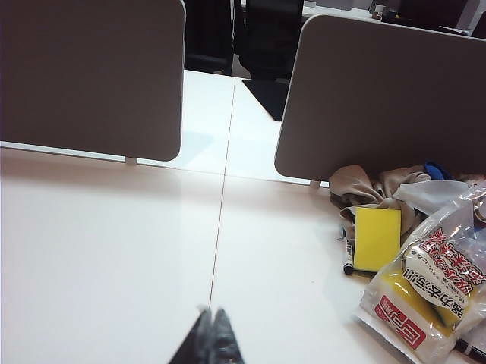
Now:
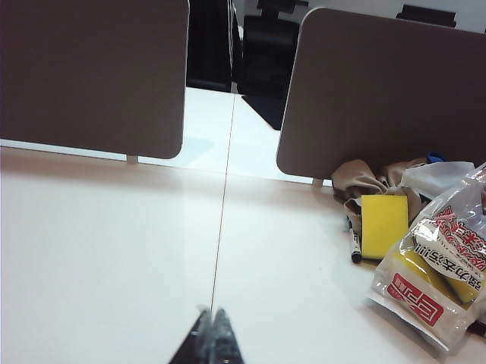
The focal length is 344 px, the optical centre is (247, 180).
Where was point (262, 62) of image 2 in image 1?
[265, 32]
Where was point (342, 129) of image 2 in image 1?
[340, 135]
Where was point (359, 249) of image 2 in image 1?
[351, 262]
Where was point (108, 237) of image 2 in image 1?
[109, 251]
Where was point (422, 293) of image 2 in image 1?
[407, 317]
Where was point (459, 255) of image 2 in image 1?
[445, 279]
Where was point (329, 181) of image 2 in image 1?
[327, 183]
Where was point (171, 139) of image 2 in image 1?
[170, 141]
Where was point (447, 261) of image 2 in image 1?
[433, 287]
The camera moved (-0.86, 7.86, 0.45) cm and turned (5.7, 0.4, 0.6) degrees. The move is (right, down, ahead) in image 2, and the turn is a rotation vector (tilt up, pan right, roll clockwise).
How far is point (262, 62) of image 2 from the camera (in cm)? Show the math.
Match in image 1: (265, 32)
Lens distortion: small
With the camera's turn undone = (265, 32) rotated by (-5.7, -0.4, -0.6) degrees = (261, 71)
Disparity in y = 71 - 62 = 9 px, too small to triangulate
Depth ≈ 294.7 cm
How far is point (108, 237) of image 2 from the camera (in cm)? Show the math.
Match in image 1: (109, 251)
Lens distortion: small
With the camera's turn undone = (109, 251) rotated by (-5.7, -0.4, -0.6) degrees = (103, 289)
Disparity in y = 289 - 237 = 52 px
Pixels from centre = 289 - 180 = 109 px
Depth = (focal length · move down - pixels from centre · move ahead) / disparity = (344 · 7.86 - 109 · 0.45) / 52 = (2703.84 - 49.05) / 52 = 2654.79 / 52 = 51.1 cm
